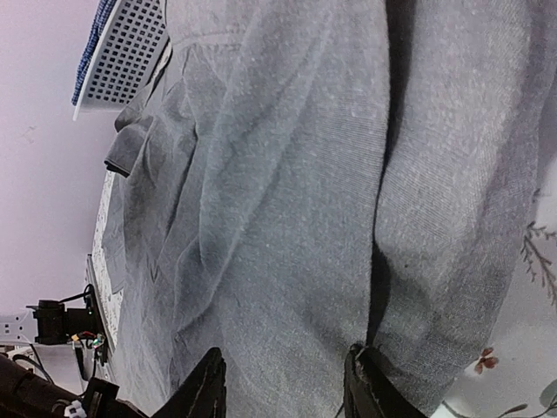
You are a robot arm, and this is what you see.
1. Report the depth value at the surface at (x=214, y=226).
It's about 18.6 centimeters away.
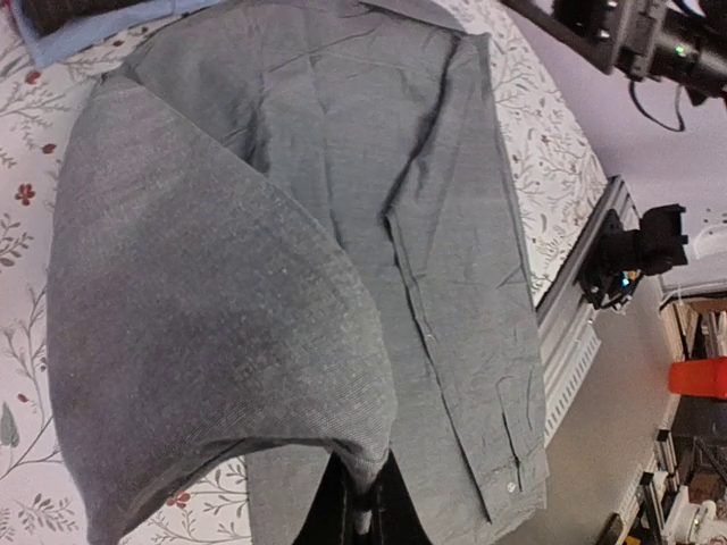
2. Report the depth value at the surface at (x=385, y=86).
It's about 37.2 centimeters away.
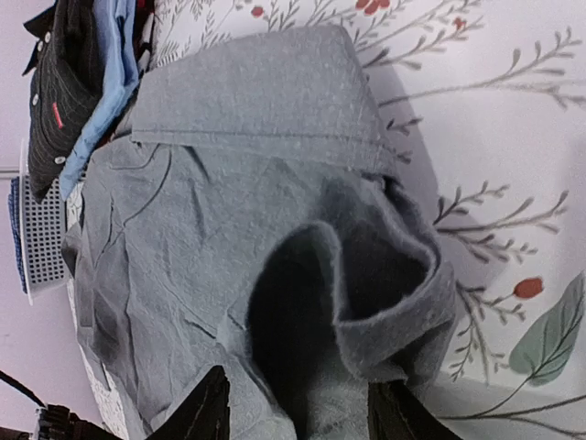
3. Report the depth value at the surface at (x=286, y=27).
It's about 11.6 centimeters away.
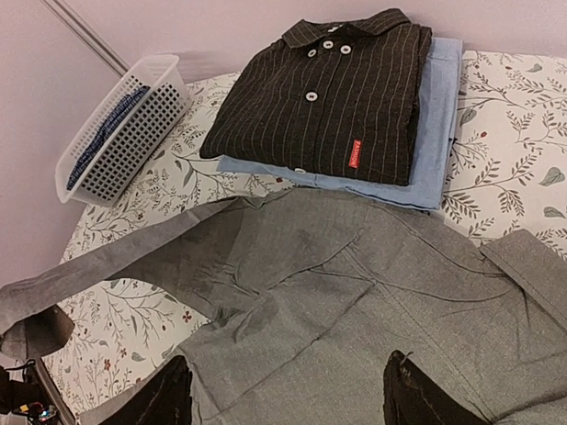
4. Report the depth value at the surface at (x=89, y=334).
It's about 42.6 centimeters away.
